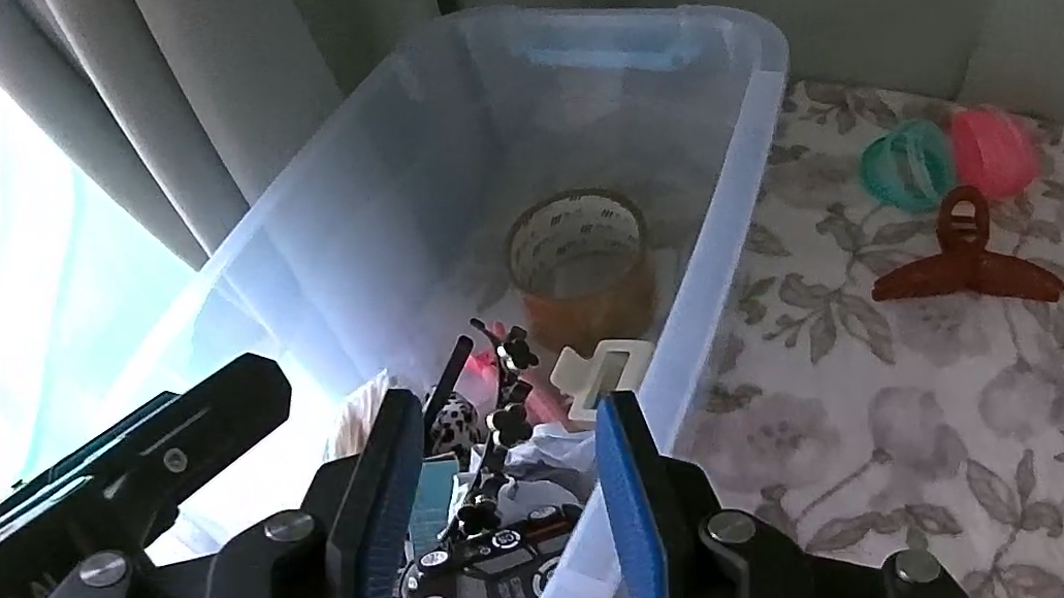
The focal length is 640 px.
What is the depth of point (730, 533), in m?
0.078
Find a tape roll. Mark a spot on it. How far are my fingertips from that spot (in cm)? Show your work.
Where the fingertips would meet: at (505, 415), depth ≈ 12.9 cm
Tape roll: at (579, 251), depth ≈ 39.5 cm
Forward = object depth - fingertip depth = 39.5 - 12.9 = 26.6 cm
Right of the fingertips ≈ 4.8 cm
Down from the fingertips ≈ -3.0 cm
Total distance = √(forward² + right² + down²) = √(26.6² + 4.8² + (-3.0)²) = 27.2 cm
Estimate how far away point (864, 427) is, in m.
0.278
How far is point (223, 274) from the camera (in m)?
0.262
